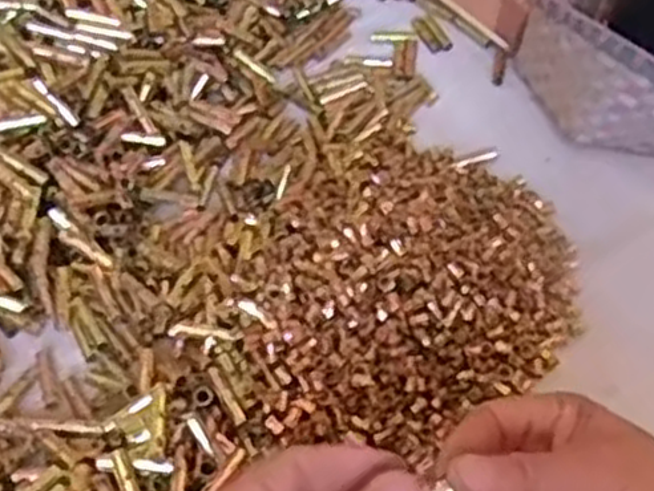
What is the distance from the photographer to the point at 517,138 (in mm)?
685

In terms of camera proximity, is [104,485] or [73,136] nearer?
[104,485]

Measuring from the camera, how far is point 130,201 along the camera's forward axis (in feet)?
2.005

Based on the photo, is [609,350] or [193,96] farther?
[193,96]

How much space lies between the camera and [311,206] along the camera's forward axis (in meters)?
0.603

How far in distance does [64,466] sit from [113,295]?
4.72 inches

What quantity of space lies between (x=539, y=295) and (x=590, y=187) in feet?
0.339

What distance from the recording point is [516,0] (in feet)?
2.346

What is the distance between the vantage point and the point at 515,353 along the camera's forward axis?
1.833 feet

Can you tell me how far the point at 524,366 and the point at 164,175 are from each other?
0.269 metres

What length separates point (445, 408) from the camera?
1.764 ft

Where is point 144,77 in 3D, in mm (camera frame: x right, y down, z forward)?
(-131, -121, 673)

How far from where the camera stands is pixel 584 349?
57.5 cm

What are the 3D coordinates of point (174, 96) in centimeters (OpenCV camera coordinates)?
(-11.1, -10.9, 68.0)

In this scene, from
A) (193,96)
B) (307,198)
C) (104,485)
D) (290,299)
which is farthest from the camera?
(193,96)

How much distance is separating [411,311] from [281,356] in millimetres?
81

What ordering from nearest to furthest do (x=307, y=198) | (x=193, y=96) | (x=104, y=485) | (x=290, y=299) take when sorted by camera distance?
1. (x=104, y=485)
2. (x=290, y=299)
3. (x=307, y=198)
4. (x=193, y=96)

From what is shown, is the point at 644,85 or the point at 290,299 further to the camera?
the point at 644,85

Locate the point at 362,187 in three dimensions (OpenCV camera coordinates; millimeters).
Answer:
(24, -39, 625)

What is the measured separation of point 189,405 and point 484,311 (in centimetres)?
18.2

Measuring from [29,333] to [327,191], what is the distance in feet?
0.676

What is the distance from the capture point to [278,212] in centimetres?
60.7

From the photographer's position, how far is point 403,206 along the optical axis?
0.596 m
